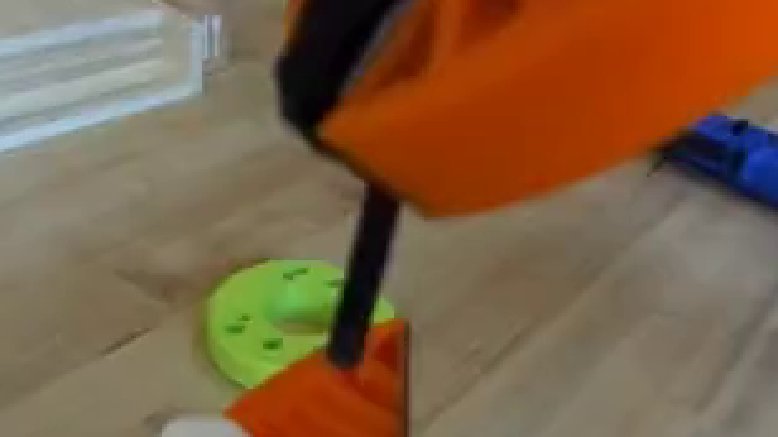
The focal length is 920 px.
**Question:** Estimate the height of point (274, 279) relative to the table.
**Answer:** Approx. 1.9 cm

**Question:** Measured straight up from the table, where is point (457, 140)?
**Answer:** Approx. 24.6 cm

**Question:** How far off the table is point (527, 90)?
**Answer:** Approx. 25.3 cm

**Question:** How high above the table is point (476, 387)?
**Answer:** Approx. 0.0 cm

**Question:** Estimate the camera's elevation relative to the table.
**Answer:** Approx. 28.6 cm

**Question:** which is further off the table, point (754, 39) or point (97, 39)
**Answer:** Point (754, 39)

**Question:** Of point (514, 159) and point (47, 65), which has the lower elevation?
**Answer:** Point (47, 65)

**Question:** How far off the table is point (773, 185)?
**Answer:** Approx. 2.2 cm

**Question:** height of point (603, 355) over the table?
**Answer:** Approx. 0.0 cm

